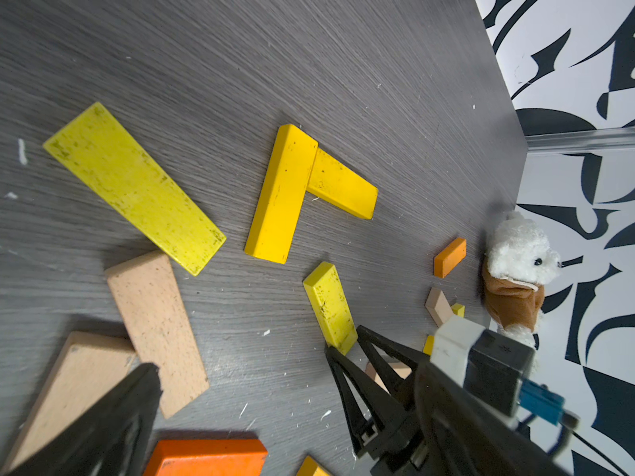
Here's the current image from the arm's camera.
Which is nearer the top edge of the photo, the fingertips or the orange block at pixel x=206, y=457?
The fingertips.
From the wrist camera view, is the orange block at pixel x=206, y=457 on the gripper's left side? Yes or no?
Yes.
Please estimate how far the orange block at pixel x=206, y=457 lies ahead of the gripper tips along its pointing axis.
30 mm.
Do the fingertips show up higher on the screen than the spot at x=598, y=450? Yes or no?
Yes.
